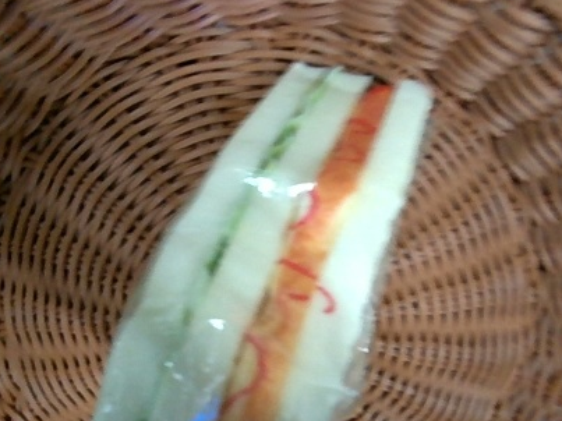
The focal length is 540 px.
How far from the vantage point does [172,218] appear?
0.672ft

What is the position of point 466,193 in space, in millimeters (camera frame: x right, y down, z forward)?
(68, -6, 201)

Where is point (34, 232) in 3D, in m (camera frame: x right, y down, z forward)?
(-0.096, 0.008, 0.207)

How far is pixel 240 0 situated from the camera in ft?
0.60

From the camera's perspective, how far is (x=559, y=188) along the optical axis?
0.19 meters

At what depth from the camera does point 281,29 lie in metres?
0.19

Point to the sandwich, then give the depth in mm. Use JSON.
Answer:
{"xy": [282, 317], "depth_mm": 133}

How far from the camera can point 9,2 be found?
0.16 metres

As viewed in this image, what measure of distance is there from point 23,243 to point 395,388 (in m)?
0.16

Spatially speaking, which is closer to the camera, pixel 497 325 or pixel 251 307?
pixel 251 307

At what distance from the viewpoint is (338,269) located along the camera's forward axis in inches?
5.52

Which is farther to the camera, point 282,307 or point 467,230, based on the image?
point 467,230

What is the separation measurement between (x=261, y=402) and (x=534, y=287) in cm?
13.1

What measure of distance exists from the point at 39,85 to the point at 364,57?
11.3 centimetres

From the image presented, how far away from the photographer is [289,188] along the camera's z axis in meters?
0.15

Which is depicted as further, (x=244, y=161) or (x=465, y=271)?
(x=465, y=271)

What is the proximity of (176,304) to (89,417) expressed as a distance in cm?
11.9

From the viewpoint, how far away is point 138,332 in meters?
0.13
